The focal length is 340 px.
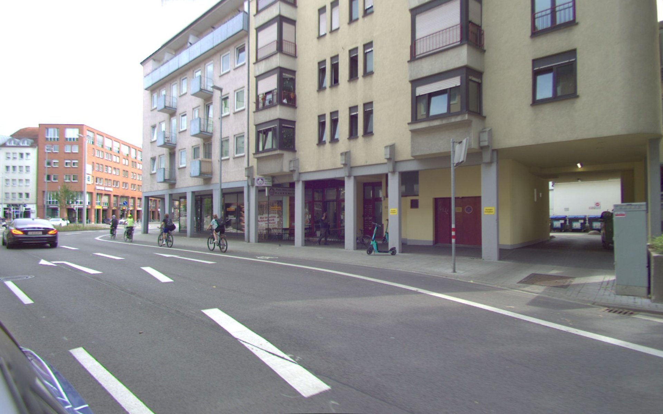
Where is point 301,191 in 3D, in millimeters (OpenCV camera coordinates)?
(-1296, -699, 17858)

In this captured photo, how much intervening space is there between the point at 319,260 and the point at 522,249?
320 inches

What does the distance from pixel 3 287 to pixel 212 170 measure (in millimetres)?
16721

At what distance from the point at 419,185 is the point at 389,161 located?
292 centimetres

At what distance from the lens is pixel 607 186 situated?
95.4 ft

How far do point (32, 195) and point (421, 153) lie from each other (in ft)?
313

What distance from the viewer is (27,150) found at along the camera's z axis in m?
77.8

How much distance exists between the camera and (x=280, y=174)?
1782 cm

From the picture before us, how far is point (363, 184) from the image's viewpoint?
19.8 metres

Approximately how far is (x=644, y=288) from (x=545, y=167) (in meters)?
10.3

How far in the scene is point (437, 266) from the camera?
11.1 m

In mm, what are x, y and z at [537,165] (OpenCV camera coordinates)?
(9119, -1714, 14894)

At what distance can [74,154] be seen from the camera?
3098 inches

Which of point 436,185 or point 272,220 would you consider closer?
point 436,185

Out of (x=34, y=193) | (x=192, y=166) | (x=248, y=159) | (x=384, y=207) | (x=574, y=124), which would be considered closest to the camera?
(x=574, y=124)

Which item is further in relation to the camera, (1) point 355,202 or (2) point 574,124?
(1) point 355,202

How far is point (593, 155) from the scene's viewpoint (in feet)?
41.2

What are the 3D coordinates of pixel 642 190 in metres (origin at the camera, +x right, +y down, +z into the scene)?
(12.84, -0.59, 13.99)

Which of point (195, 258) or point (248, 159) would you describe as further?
point (248, 159)

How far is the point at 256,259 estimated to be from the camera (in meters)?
13.8

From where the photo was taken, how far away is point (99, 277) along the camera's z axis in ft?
28.3

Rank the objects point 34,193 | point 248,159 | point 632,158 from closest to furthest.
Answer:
point 632,158
point 248,159
point 34,193

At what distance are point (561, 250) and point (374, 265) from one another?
7809 mm
